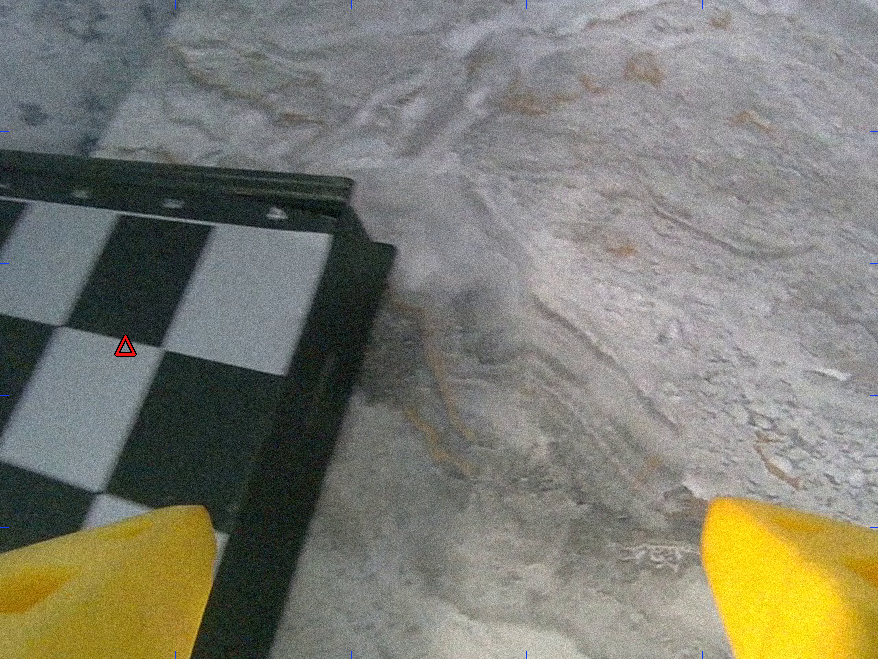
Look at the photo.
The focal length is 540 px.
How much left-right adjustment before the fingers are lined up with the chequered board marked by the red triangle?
Best guess: 9.4 cm to the left.

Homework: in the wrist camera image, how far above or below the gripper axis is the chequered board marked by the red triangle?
A correction of 0.2 cm up.

